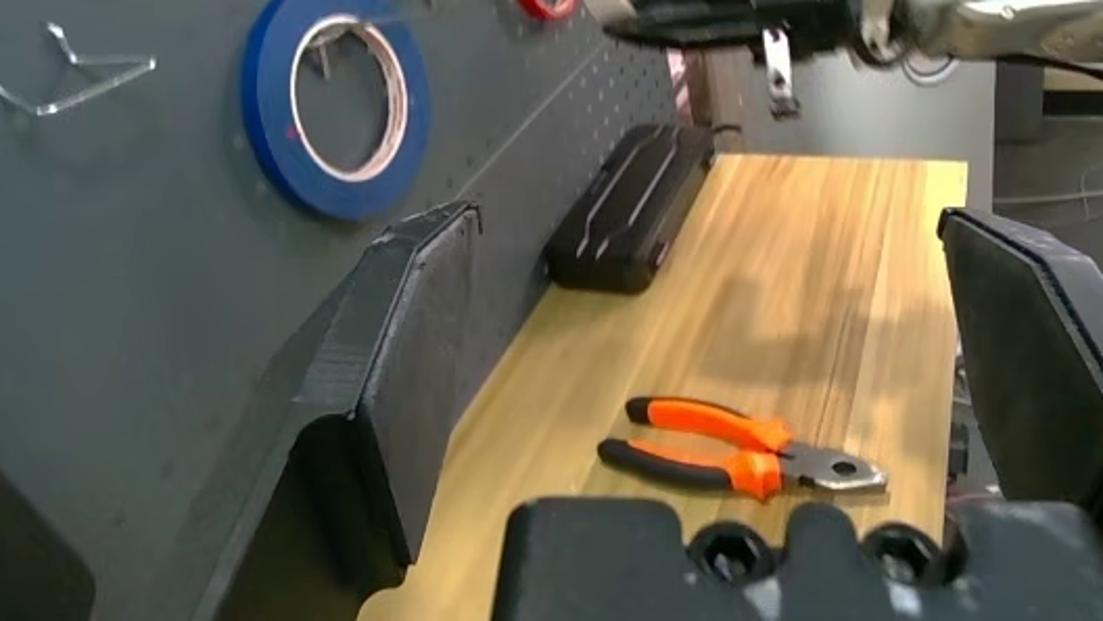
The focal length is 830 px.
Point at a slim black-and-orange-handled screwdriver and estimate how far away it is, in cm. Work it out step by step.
Location: (769, 461)
Endpoints: (736, 489), (754, 418)
Span in pixels = √((754 - 736)² + (489 - 418)²) = 73 px
True span ≈ 4.0 cm
Depth = focal length · true span / span in pixels = 830 · 4.0 / 73 = 45.5 cm
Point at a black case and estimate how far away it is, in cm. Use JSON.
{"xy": [611, 241], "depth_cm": 60.5}
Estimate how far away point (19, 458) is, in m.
0.281
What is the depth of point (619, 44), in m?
0.735
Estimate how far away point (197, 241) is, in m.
0.343
